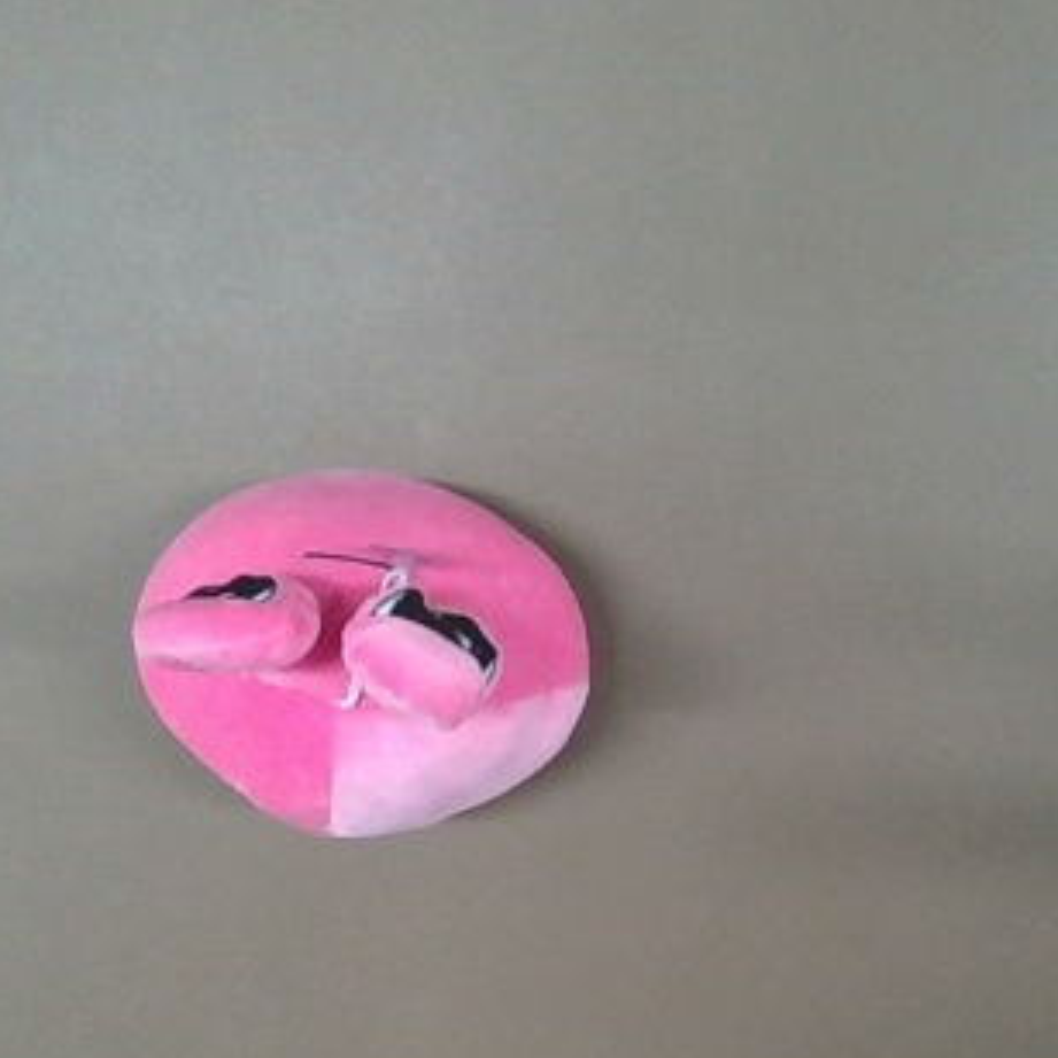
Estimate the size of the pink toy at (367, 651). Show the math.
Actual size ≈ 16.0 cm
Endpoints: (221, 505), (506, 790)
Size in the image = √((506 - 221)² + (790 - 505)²) = 403 px
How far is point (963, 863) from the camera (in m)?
0.612
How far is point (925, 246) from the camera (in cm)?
56.0
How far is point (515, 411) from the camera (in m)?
0.590
